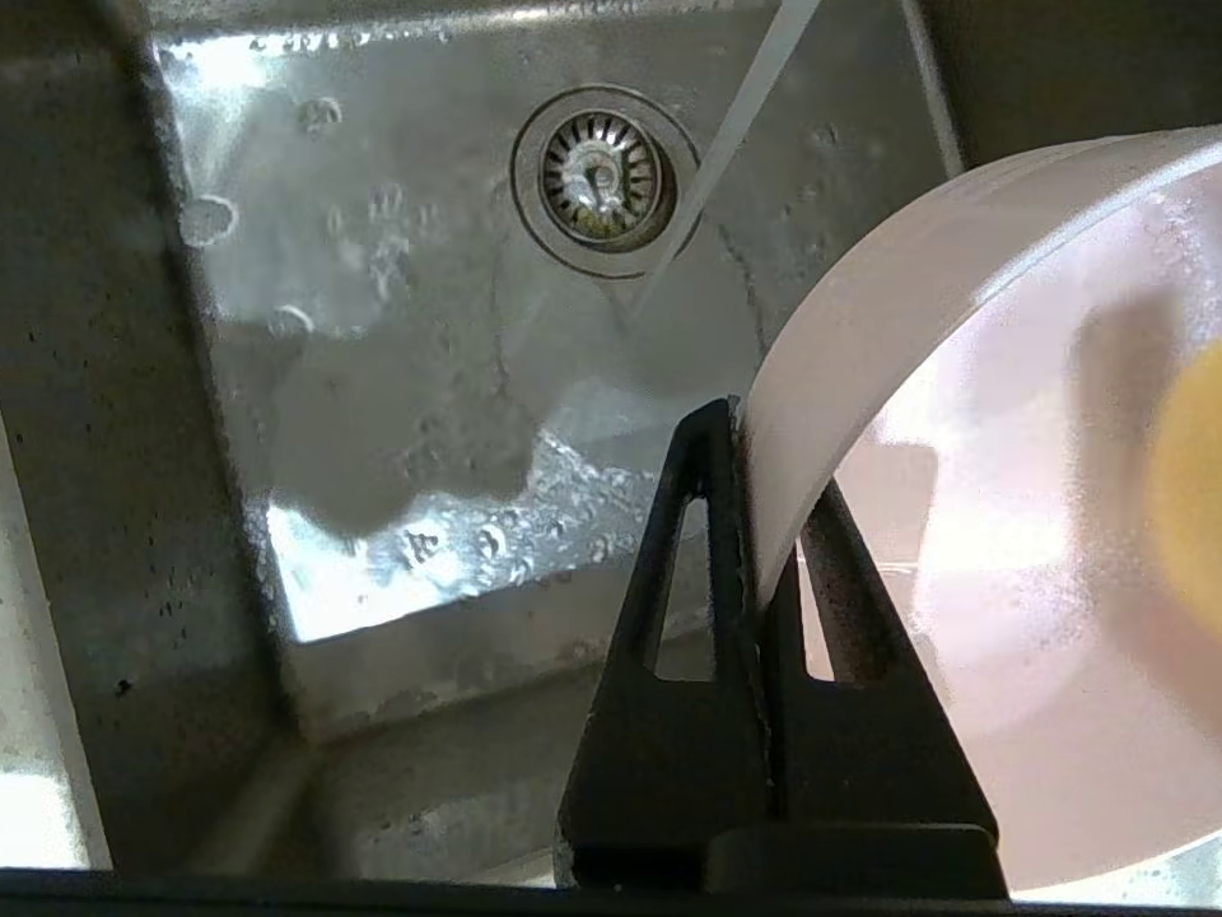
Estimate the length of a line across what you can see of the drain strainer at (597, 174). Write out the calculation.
Real size ≈ 11.4 cm
Edges: (560, 259), (633, 93)
Size in pixels = sqrt((633 - 560)^2 + (259 - 93)^2) = 181 px
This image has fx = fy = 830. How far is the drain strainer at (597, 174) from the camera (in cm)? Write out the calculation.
Distance = focal length * real size / size in pixels = 830 * 11.4 / 181 = 52.3 cm
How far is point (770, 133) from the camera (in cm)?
52.1
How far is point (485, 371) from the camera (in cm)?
48.0
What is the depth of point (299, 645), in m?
0.44
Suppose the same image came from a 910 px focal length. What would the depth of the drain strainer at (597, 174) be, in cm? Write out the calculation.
Distance = focal length * real size / size in pixels = 910 * 11.4 / 181 = 57.3 cm
